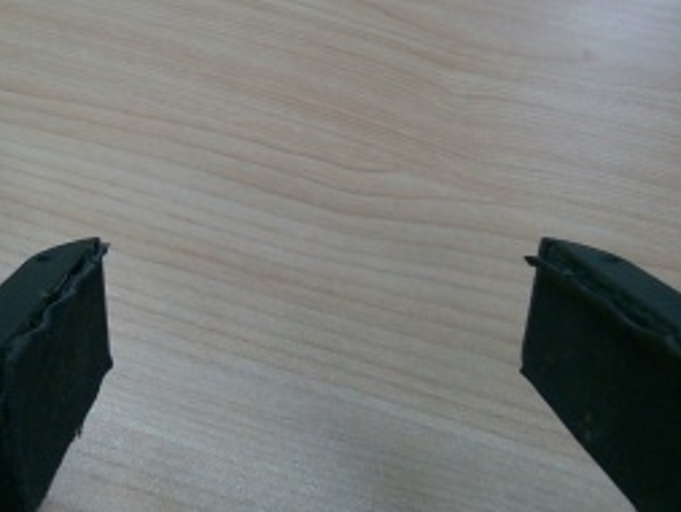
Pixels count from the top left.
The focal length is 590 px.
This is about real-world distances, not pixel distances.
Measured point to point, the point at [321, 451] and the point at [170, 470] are 3.4 centimeters apart.
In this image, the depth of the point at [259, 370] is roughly 14.5 centimeters.
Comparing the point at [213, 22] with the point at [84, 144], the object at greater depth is the point at [213, 22].
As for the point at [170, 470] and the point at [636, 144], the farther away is the point at [636, 144].
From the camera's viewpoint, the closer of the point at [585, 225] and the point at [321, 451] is the point at [321, 451].
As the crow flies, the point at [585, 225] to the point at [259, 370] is 11.1 centimeters.
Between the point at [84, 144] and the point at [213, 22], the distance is 8.0 centimeters.
